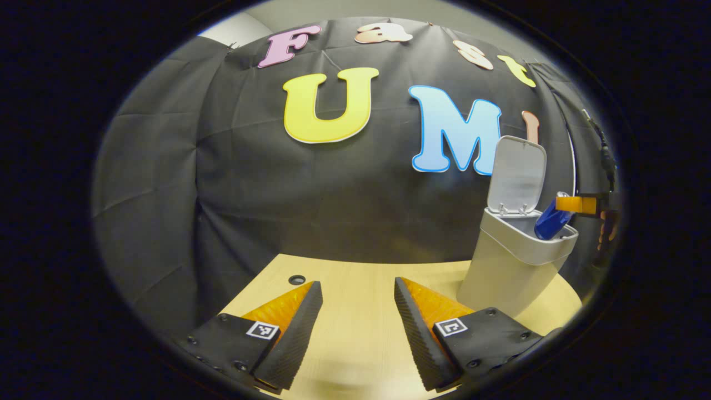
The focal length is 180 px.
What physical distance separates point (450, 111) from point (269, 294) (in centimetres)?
87.9

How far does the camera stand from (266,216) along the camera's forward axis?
0.609 meters

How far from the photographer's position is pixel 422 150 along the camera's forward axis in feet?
1.653

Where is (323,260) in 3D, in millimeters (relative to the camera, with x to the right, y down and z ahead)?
(-122, 238, 631)

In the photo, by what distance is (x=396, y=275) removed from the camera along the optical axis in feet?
1.794

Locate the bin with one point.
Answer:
(511, 266)

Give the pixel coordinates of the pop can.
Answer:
[550,221]

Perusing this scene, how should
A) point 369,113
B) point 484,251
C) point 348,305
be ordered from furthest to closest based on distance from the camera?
1. point 369,113
2. point 348,305
3. point 484,251

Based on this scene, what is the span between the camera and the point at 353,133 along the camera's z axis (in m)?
0.519

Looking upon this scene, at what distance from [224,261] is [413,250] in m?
0.892

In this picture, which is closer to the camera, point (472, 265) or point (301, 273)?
point (472, 265)

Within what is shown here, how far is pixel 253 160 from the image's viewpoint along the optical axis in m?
0.567

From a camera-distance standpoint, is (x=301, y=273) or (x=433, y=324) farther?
(x=301, y=273)

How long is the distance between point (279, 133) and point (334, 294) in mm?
623

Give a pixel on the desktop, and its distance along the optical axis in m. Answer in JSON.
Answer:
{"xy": [355, 278], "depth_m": 0.537}

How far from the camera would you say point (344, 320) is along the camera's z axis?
0.357 meters

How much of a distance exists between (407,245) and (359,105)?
1.849 feet

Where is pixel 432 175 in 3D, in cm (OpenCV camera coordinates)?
(24.4, -10.5, 51.6)

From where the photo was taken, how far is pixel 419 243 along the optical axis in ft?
1.887

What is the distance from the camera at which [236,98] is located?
0.520 meters
